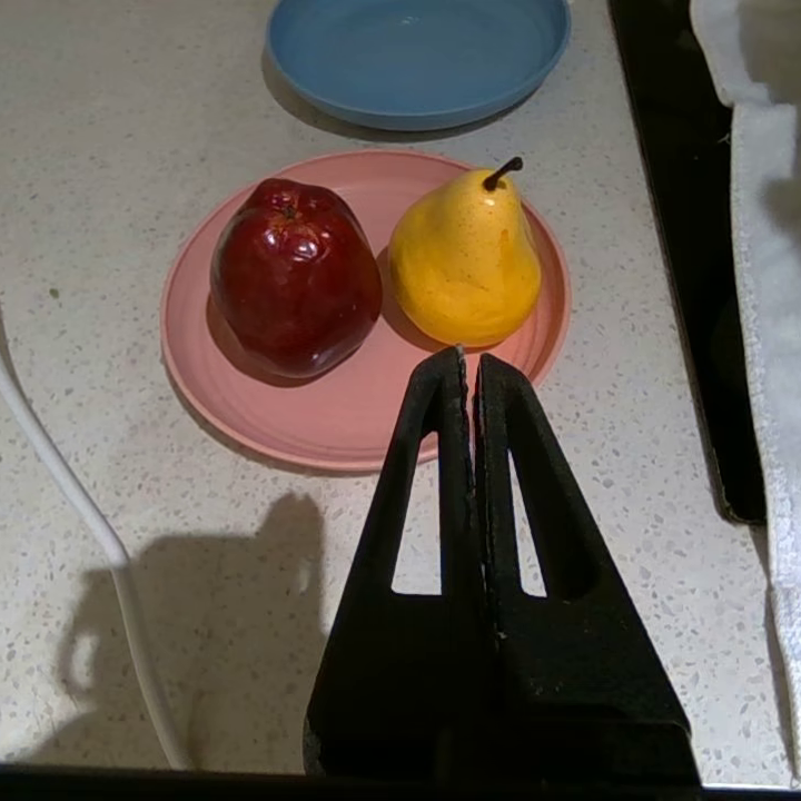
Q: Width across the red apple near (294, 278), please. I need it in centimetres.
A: 6.8 centimetres
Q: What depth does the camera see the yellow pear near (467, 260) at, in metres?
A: 0.295 metres
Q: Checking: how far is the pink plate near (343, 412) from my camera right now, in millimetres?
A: 328 millimetres
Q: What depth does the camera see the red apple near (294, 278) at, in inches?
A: 11.1 inches
